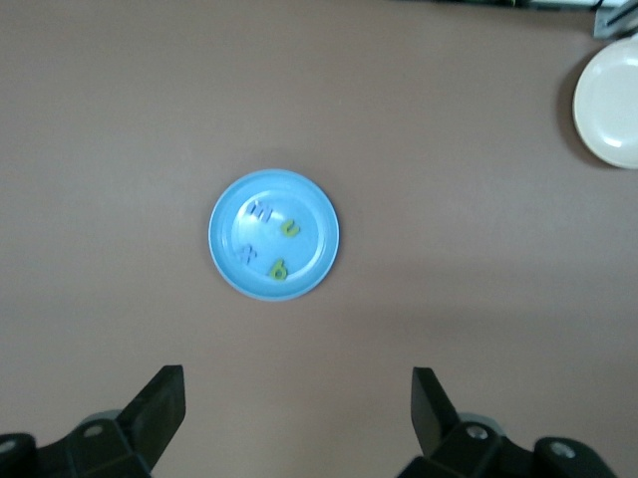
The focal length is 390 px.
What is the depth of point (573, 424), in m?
0.647
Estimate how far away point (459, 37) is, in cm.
61.3
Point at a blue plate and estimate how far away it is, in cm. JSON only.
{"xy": [273, 229], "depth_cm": 61.1}
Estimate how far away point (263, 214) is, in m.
0.610
